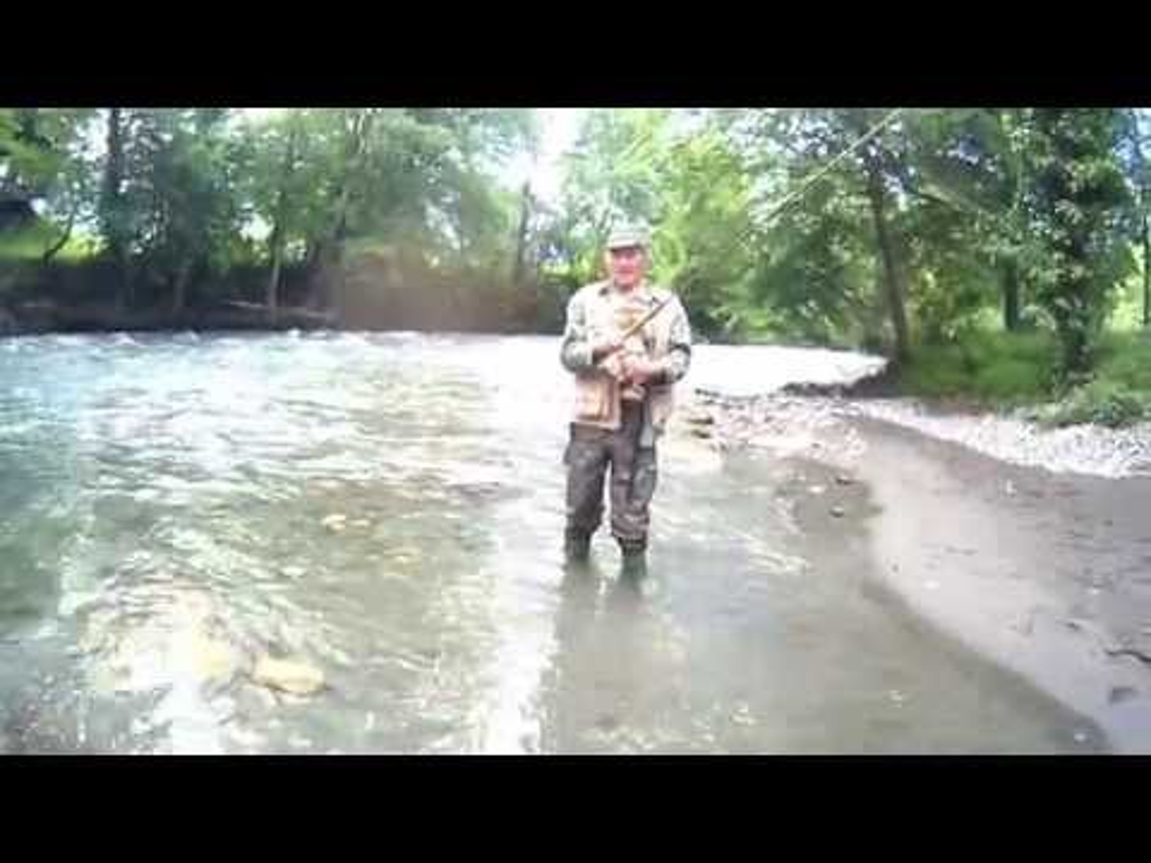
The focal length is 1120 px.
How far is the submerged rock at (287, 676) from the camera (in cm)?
313.9
